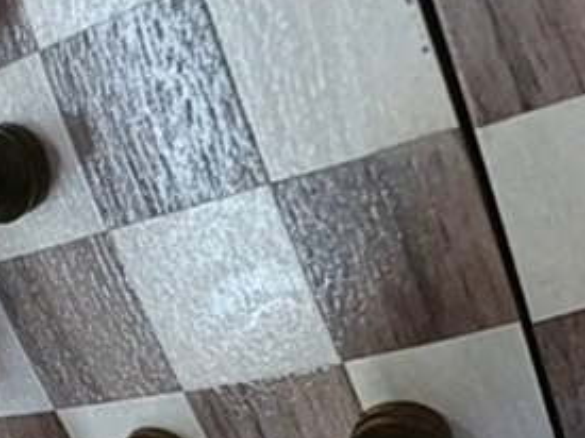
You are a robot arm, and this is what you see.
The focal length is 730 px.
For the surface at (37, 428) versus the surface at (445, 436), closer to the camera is the surface at (445, 436).
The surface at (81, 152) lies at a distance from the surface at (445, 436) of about 0.07 m.
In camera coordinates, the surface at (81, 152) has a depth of 0.11 m.
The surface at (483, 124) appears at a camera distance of 0.09 m.
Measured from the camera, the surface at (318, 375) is 0.12 m away.
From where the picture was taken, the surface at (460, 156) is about 0.10 m away.
